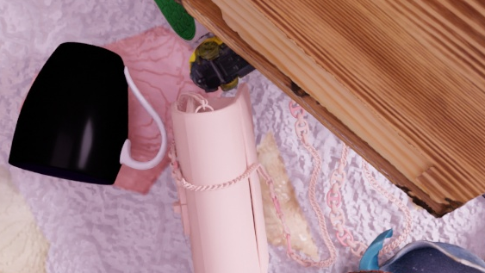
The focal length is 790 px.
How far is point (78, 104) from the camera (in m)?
0.581
